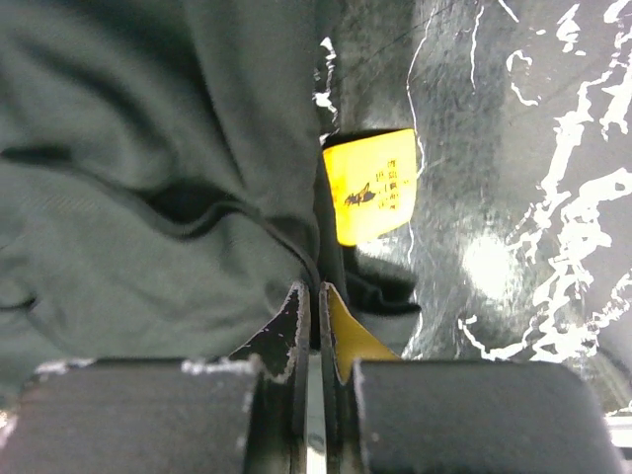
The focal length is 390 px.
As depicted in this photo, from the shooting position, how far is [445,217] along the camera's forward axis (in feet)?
0.600

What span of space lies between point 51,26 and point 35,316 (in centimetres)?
16.2

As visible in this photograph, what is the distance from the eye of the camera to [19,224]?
17.5cm

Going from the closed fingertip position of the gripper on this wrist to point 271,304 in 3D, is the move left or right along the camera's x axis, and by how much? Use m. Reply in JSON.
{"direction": "left", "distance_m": 0.024}

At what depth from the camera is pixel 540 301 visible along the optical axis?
216 millimetres

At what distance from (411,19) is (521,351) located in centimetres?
20.9

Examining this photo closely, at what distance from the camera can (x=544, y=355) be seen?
0.811ft

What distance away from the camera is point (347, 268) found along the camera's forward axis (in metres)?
0.203

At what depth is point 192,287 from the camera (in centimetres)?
20.2

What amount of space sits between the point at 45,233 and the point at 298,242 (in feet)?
0.395

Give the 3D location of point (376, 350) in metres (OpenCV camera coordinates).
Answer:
(0.013, 0.024, 0.086)

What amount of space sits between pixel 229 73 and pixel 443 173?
3.81 inches

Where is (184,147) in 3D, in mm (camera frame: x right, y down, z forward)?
(-54, -37, 152)

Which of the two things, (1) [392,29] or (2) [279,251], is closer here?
(1) [392,29]

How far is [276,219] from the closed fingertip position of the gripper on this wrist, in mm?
35

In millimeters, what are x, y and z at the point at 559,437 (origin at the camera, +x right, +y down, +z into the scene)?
(19, 15, 30)

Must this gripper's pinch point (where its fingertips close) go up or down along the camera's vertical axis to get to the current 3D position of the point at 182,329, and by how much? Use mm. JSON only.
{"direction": "down", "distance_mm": 32}

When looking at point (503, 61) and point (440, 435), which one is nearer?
point (440, 435)

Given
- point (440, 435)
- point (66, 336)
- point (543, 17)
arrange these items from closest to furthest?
point (440, 435) < point (543, 17) < point (66, 336)

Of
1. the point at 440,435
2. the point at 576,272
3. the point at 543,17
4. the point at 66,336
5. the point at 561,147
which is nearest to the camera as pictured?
the point at 440,435

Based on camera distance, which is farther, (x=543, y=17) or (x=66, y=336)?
(x=66, y=336)

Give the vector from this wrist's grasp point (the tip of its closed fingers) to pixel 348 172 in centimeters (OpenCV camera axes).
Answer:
(1.3, -4.8, 1.2)

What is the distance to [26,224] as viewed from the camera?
17.5 cm

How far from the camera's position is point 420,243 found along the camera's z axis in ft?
0.633

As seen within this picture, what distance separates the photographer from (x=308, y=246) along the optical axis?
159 millimetres

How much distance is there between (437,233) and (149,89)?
139 mm

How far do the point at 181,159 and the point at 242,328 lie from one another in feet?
0.347
